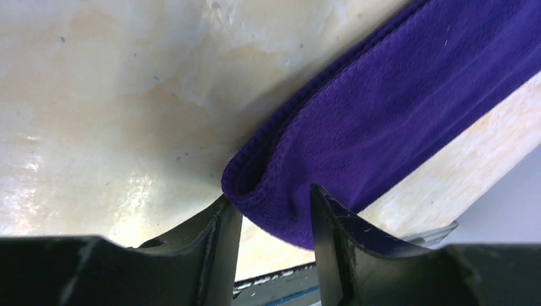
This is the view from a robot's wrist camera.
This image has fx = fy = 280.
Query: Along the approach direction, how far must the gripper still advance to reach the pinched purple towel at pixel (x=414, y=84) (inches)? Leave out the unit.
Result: 2.0
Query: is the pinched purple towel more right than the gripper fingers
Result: Yes
